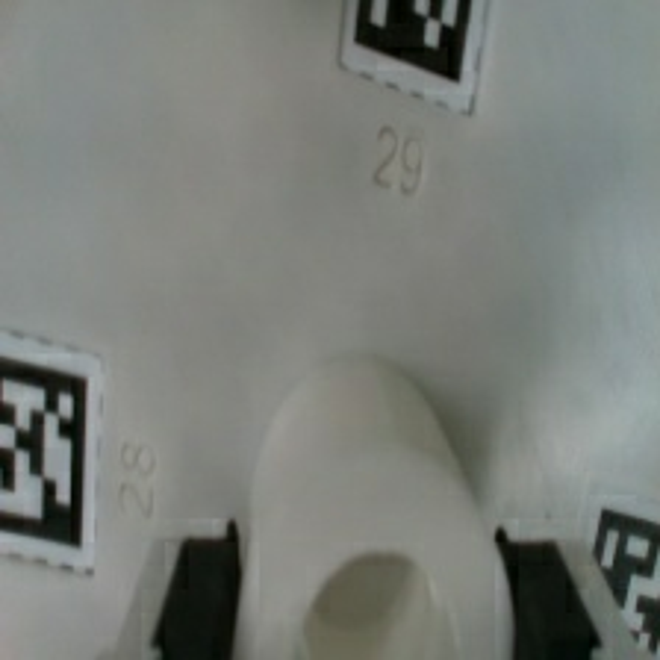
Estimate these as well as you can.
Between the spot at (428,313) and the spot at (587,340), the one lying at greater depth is the spot at (587,340).
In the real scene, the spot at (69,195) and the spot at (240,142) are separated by 3.5 cm, point to point.
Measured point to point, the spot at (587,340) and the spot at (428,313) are 4.7 cm apart.
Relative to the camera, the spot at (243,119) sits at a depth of 9.8 cm.
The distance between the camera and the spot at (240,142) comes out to 9.8 cm.
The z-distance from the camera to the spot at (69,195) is 9.6 cm.
